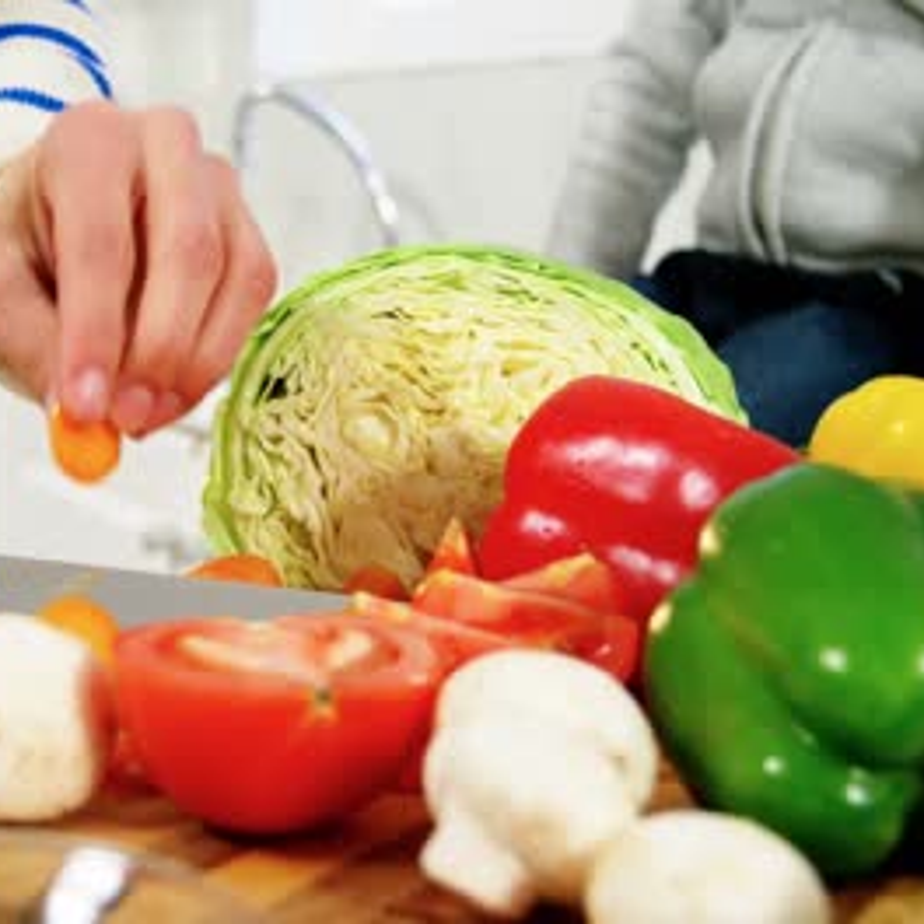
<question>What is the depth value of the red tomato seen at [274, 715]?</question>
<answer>Estimated at 0.602 metres.</answer>
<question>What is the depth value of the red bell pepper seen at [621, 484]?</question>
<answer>Estimated at 0.732 metres.</answer>
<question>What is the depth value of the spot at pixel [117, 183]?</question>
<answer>Estimated at 0.727 metres.</answer>
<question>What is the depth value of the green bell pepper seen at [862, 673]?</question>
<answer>Estimated at 0.589 metres.</answer>
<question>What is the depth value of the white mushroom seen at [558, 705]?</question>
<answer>Estimated at 0.588 metres.</answer>
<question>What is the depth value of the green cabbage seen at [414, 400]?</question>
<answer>Estimated at 0.844 metres.</answer>
